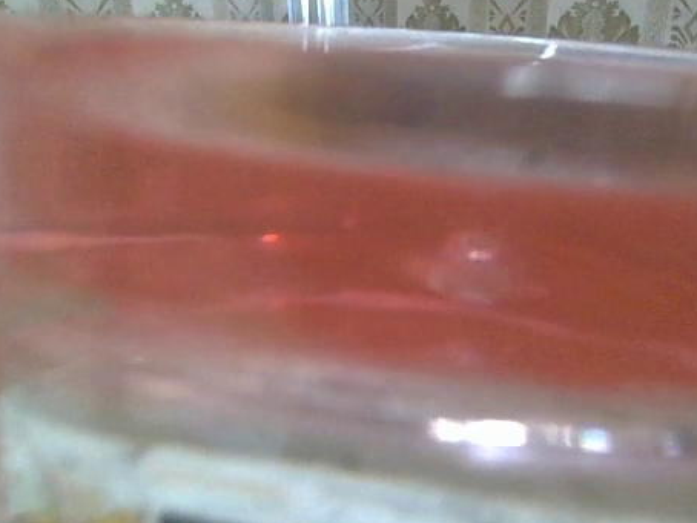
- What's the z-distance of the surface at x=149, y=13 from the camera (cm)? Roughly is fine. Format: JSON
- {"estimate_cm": 47}
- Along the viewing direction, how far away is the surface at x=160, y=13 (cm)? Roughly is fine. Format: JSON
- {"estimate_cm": 48}
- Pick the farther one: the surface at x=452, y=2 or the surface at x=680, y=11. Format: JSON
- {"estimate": "surface at x=452, y=2"}
